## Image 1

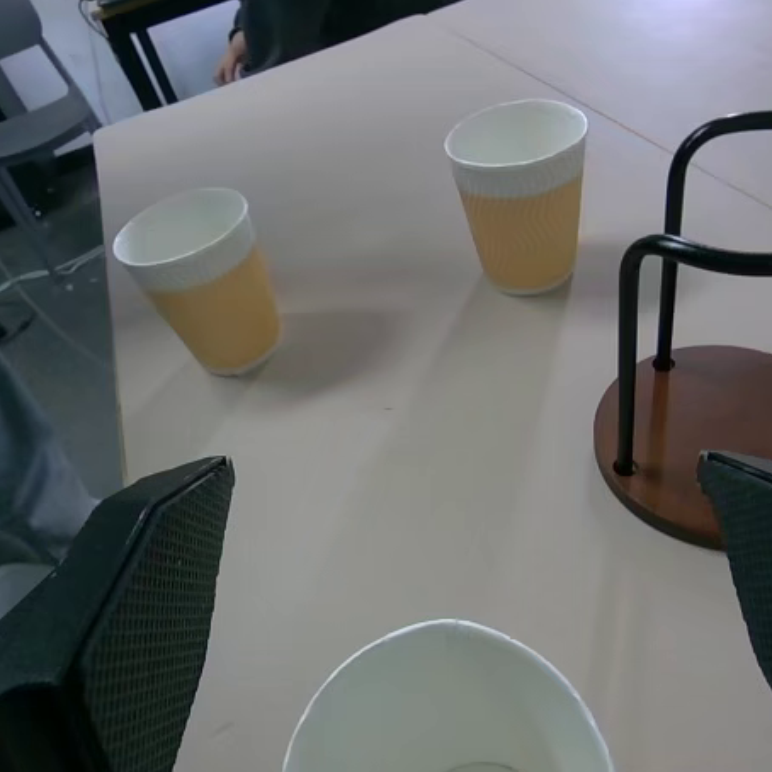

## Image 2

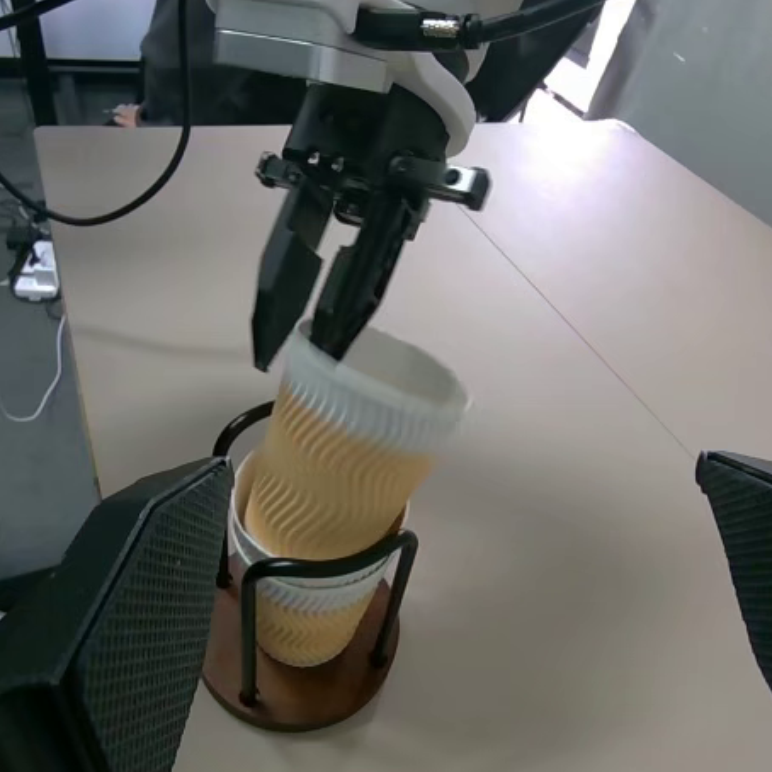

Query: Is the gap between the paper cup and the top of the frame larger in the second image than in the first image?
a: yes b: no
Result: a
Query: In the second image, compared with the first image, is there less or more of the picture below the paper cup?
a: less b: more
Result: a
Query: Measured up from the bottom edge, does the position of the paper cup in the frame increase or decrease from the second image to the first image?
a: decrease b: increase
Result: b
